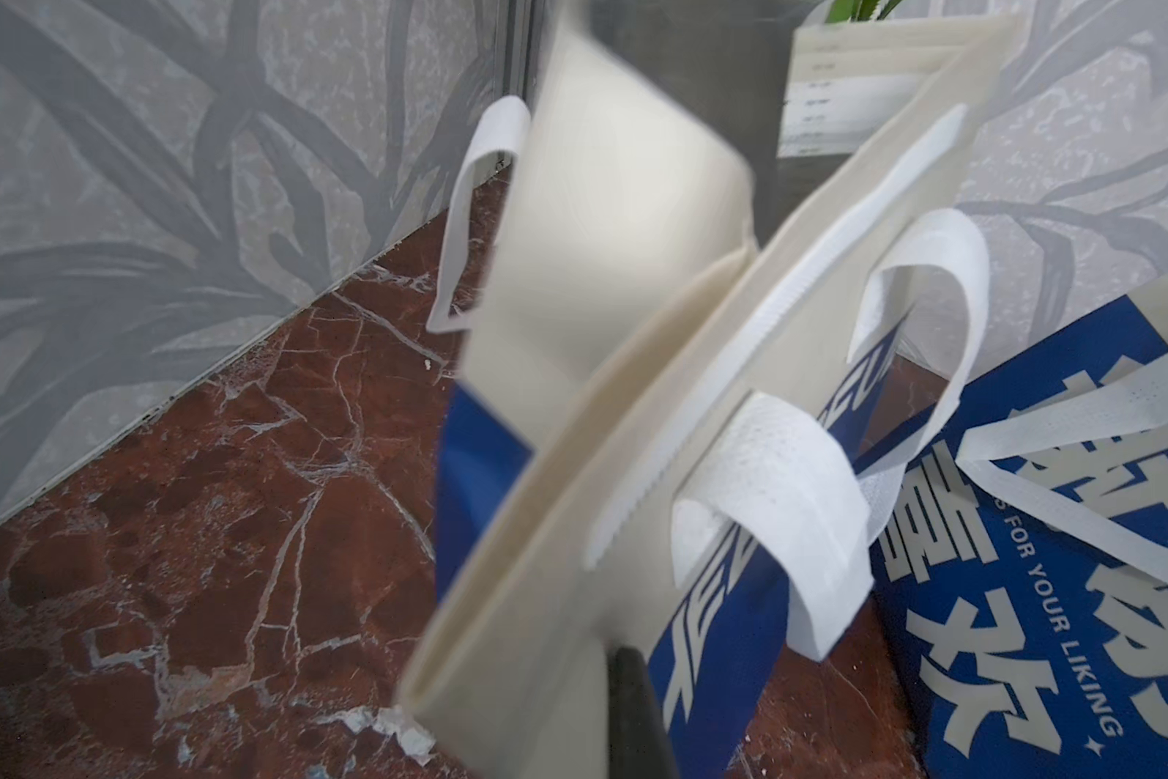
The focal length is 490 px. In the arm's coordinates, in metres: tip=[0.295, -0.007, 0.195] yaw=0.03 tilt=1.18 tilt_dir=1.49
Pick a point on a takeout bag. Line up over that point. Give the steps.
Takeout bag: at (1108, 670)
Going straight down, the gripper lands at: (509, 772)
Offset right in the image ≈ 0.241 m
Offset up in the image ≈ 0.028 m
Image right, in the arm's axes = (cos(yaw), sin(yaw)) = (cos(0.03), sin(0.03)) = (1.000, 0.030)
Image up, in the arm's axes = (-sin(yaw), cos(yaw)) = (-0.030, 1.000)
Move = offset right * image right + offset up * image up = 0.241 * (1.000, 0.030) + 0.028 * (-0.030, 1.000) = (0.240, 0.035) m
Target = tip + move = (0.295, -0.007) + (0.240, 0.035) = (0.535, 0.028) m
Length of the move = sqrt(0.240^2 + 0.035^2) = 0.243 m
Already lined up (within 0.02 m)? 0.243 >= 0.02, so no
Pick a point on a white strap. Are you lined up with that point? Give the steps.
White strap: at (1162, 384)
Going straight down, the gripper lands at: (509, 772)
Offset right in the image ≈ 0.244 m
Offset up in the image ≈ 0.116 m
Image right, in the arm's axes = (cos(yaw), sin(yaw)) = (cos(0.03), sin(0.03)) = (1.000, 0.030)
Image up, in the arm's axes = (-sin(yaw), cos(yaw)) = (-0.030, 1.000)
Move = offset right * image right + offset up * image up = 0.244 * (1.000, 0.030) + 0.116 * (-0.030, 1.000) = (0.241, 0.123) m
Target = tip + move = (0.295, -0.007) + (0.241, 0.123) = (0.536, 0.116) m
Length of the move = sqrt(0.241^2 + 0.123^2) = 0.271 m
Lined up (within 0.02 m)? 0.271 >= 0.02, so no
